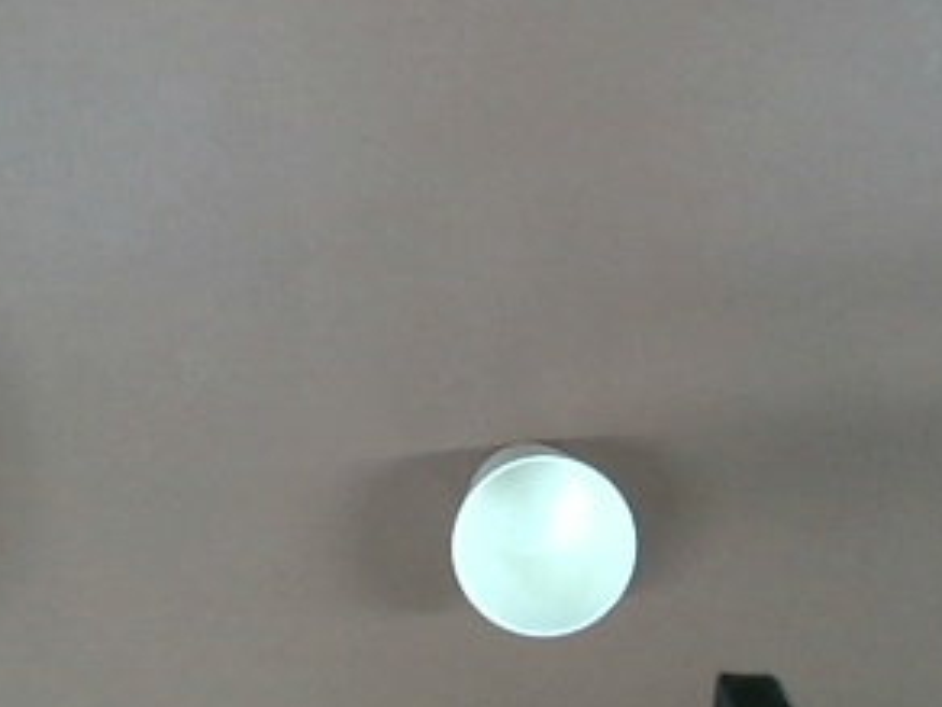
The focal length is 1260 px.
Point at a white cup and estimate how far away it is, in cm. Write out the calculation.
Position in the image: (546, 531)
Endpoints: (543, 447), (543, 634)
Apparent span = 634 − 447 = 187 px
Physical span ≈ 7.7 cm
Depth = focal length × physical span / apparent span = 1260 × 7.7 / 187 = 51.9 cm
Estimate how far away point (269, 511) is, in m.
0.61
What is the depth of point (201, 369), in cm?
60.3
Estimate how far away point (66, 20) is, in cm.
59.4
